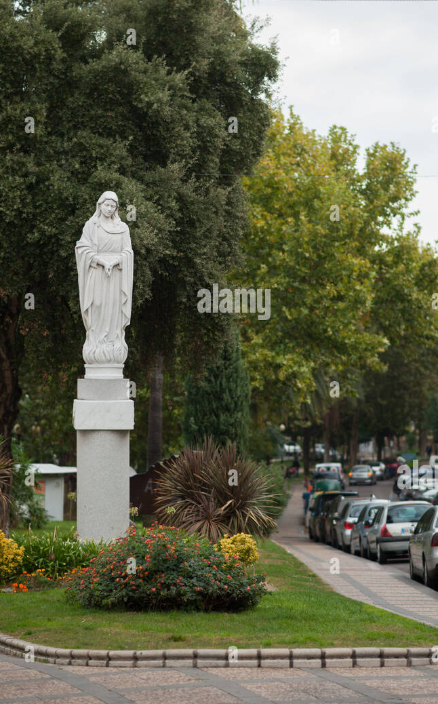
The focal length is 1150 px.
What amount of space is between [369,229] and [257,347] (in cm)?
1081

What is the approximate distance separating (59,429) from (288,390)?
30.6ft

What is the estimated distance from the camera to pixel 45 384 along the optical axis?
89.5ft

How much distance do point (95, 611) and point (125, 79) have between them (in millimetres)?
11647

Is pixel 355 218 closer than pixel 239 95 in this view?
No

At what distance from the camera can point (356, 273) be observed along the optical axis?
40.1 meters

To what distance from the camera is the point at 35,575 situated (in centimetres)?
1607

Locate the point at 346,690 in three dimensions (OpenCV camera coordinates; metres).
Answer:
(1.05, 2.79, 9.52)

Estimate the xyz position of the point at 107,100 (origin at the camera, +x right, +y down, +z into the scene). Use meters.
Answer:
(-2.12, -4.77, 21.78)

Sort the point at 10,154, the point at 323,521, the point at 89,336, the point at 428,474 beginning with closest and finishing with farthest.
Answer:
the point at 89,336 < the point at 10,154 < the point at 323,521 < the point at 428,474

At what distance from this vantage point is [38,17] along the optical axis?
21.5 meters

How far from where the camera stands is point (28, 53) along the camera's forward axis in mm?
21089

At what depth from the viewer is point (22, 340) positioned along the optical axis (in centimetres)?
2374

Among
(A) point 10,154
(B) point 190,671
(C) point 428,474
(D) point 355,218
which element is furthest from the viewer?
(C) point 428,474

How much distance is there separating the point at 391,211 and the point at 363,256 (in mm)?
3722

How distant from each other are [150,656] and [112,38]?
49.0 ft

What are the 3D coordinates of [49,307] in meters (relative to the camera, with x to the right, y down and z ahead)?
(-3.32, -0.87, 22.49)

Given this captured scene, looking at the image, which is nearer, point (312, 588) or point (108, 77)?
point (312, 588)

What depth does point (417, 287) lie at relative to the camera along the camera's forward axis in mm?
47857

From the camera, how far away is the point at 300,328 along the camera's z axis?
39146 millimetres

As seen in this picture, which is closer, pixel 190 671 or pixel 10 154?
pixel 190 671

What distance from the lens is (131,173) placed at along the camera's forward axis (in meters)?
21.7

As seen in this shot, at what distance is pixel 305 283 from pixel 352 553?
12221mm
